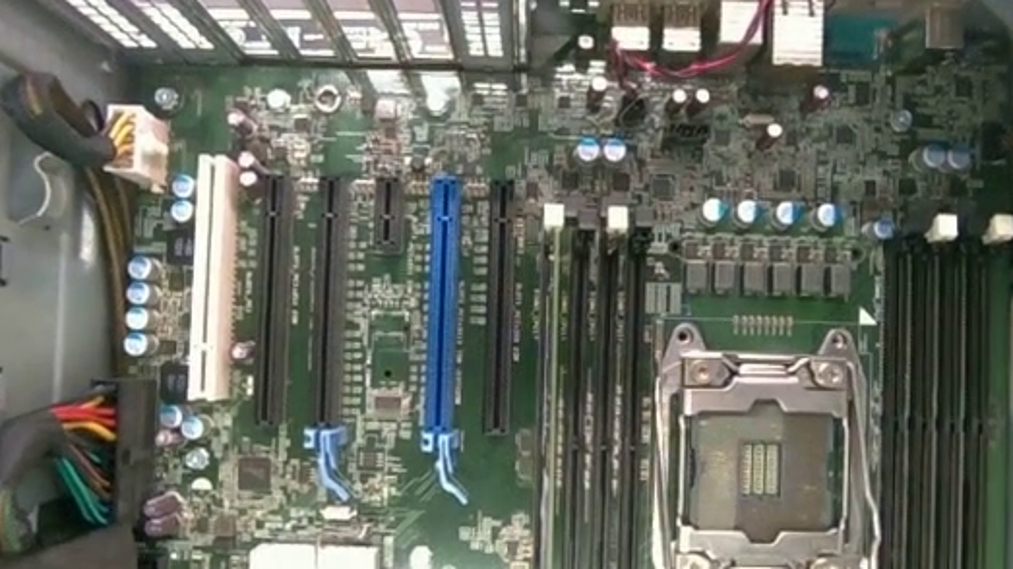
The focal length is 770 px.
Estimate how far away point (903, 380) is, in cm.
27.9
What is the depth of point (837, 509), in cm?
27.7
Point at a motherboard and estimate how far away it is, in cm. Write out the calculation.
Location: (568, 335)
Opposite edges: (163, 397), (1003, 404)
Apparent span = sqrt((1003 - 163)**2 + (404 - 397)**2) = 840 px
True span ~ 30.8 cm
Depth = focal length * true span / apparent span = 770 * 30.8 / 840 = 28.2 cm
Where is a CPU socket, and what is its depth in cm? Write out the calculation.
Location: (762, 486)
Opposite edges: (653, 467), (866, 469)
Apparent span = sqrt((866 - 653)**2 + (469 - 467)**2) = 213 px
True span ~ 7.8 cm
Depth = focal length * true span / apparent span = 770 * 7.8 / 213 = 28.2 cm
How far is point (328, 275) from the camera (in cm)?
27.8
